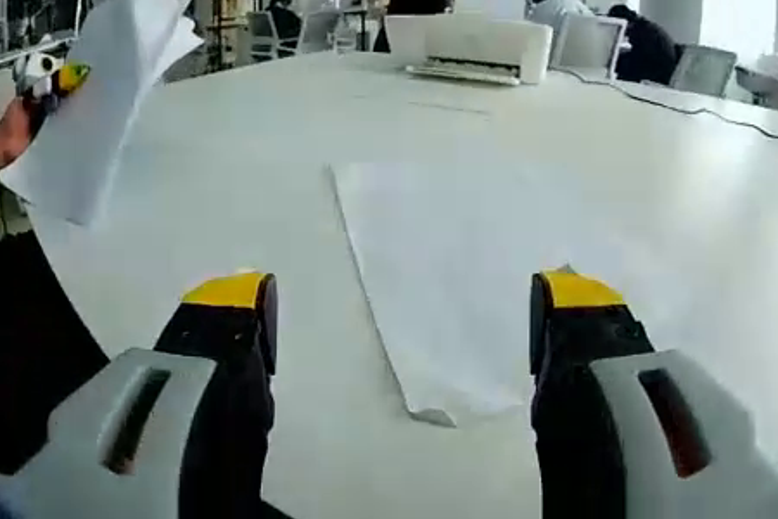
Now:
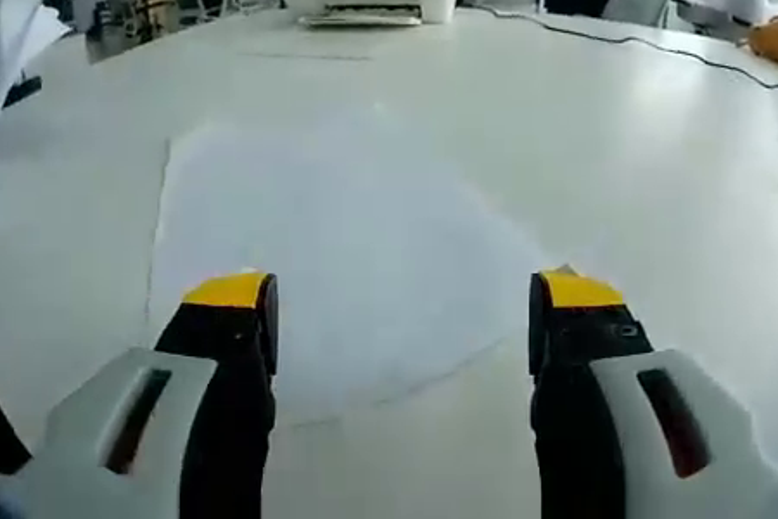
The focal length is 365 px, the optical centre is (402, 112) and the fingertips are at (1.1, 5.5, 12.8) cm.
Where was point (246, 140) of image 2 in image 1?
[392, 181]
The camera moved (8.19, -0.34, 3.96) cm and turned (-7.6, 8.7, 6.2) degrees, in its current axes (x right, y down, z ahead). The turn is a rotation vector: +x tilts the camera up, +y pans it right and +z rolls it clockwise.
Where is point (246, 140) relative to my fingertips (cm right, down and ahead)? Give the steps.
In image 1: (392, 181)
Lens distortion: too large to triangulate
Depth ≈ 31.1 cm
Right of the camera ≈ -14.2 cm
Down from the camera ≈ 2.6 cm
Offset = (right, down, depth) - fingertips = (-14.2, 2.6, 31.1) - (1.1, 5.5, 12.8) = (-15.3, -2.9, 18.3) cm
Is that point where the fingertips would close? no
